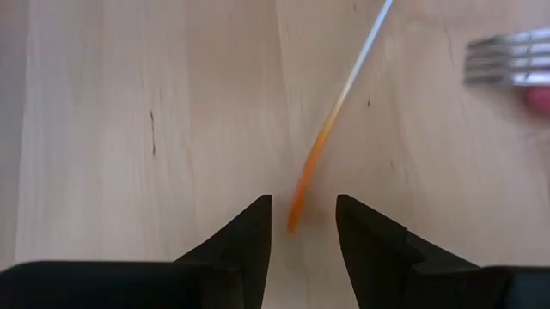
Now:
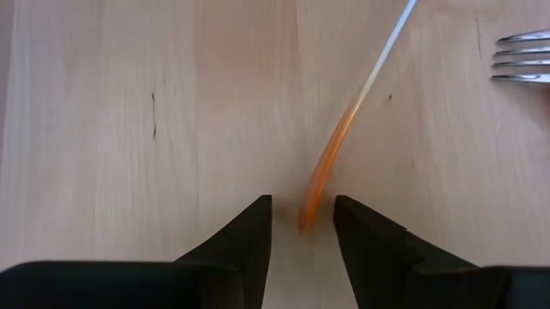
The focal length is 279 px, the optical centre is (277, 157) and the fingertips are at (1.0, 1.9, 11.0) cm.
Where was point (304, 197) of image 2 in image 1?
[293, 196]
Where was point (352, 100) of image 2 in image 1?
[332, 106]
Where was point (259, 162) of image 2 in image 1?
[249, 167]
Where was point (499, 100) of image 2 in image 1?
[472, 102]
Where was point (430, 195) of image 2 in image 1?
[411, 193]
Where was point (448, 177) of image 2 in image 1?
[427, 175]
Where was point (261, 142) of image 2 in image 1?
[250, 149]
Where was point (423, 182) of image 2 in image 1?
[403, 181]
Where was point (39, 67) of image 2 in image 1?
[49, 96]
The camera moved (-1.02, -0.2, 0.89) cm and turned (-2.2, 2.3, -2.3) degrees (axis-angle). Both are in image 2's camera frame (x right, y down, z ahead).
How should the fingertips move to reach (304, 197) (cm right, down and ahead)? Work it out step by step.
Match in image 1: (293, 196)
Lens distortion: small
With the camera's turn undone = (293, 196) rotated by (2.2, -2.3, 2.3) degrees = (280, 185)
Shift in x = 280 - 304 = -24 px
Pixels from centre = 280 - 277 = 3 px
Depth = (focal length * move right - pixels from centre * move ahead) / shift = (279 * (-1.02) - 3 * 0.89) / (-24) = (-284.58 - 2.67) / (-24) = -287.25 / (-24) = 12.0 cm
Right of the camera = (x - centre x) * depth / focal length = (304 - 277) * 12.0 / 279 = 1.2 cm
Down from the camera = (y - centre y) * depth / focal length = (197 - 157) * 12.0 / 279 = 1.7 cm
From the fingertips = (right, down, depth) - fingertips = (1.2, 1.7, 12.0) - (1.0, 1.9, 11.0) = (0.2, -0.2, 1.0) cm
Would closing now pinch that exact spot? maybe
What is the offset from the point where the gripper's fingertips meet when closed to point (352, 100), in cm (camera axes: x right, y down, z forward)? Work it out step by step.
Match in image 1: (332, 106)
Lens distortion: small
With the camera's turn undone = (332, 106) rotated by (2.2, -2.3, 2.3) degrees = (323, 97)
Shift in x = 323 - 352 = -29 px
Pixels from centre = 323 - 277 = 46 px
Depth = (focal length * move right - pixels from centre * move ahead) / shift = (279 * (-1.02) - 46 * 0.89) / (-29) = (-284.58 - 40.94) / (-29) = -325.52 / (-29) = 11.2 cm
Right of the camera = (x - centre x) * depth / focal length = (352 - 277) * 11.2 / 279 = 3.0 cm
Down from the camera = (y - centre y) * depth / focal length = (100 - 157) * 11.2 / 279 = -2.3 cm
From the fingertips = (right, down, depth) - fingertips = (3.0, -2.3, 11.2) - (1.0, 1.9, 11.0) = (2.0, -4.2, 0.2) cm
Would closing now pinch that exact spot? no
